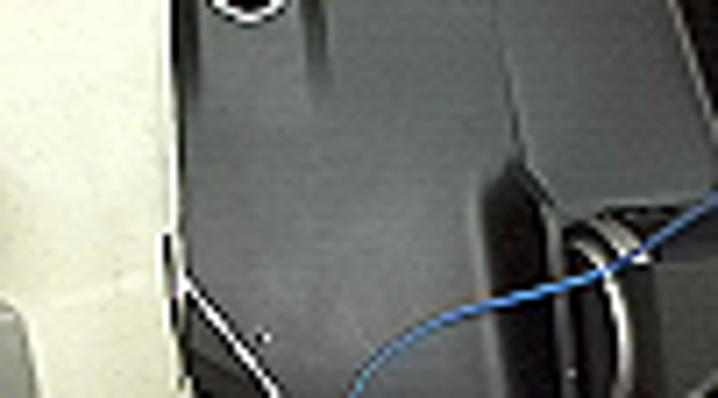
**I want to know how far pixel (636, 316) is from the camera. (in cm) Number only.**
34.1

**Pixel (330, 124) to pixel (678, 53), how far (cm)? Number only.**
30.0

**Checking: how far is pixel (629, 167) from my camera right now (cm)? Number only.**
47.8

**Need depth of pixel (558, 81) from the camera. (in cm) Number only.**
48.0

